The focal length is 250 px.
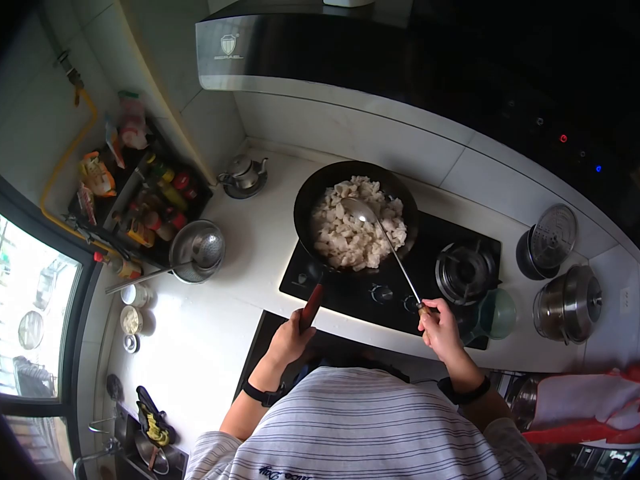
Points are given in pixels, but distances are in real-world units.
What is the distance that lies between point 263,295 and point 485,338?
77.5cm

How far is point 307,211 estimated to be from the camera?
694mm

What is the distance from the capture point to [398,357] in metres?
1.180

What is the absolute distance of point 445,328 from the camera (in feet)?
1.295

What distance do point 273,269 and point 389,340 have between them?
43.9 centimetres

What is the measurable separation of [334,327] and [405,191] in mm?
462

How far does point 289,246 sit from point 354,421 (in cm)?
65.7

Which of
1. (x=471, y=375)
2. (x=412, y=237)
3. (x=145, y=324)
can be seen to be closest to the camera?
(x=471, y=375)

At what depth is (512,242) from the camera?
2.606 ft

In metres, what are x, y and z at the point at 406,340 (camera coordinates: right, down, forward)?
(0.271, 0.323, 0.705)

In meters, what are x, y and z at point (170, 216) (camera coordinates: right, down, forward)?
(-0.518, -0.079, 0.734)

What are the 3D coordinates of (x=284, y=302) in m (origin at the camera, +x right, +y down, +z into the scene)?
(-0.113, 0.194, 0.752)

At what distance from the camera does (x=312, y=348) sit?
49.09 inches

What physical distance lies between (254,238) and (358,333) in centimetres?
47.3

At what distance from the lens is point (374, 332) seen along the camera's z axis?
2.359 ft

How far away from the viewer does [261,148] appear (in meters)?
0.940

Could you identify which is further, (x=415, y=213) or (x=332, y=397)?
(x=415, y=213)

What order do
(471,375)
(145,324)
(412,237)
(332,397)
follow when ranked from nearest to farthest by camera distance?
1. (332,397)
2. (471,375)
3. (412,237)
4. (145,324)

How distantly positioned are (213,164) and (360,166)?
0.509m

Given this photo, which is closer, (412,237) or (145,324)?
(412,237)

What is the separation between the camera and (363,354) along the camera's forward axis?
1.203m

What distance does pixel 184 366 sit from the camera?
66.5cm
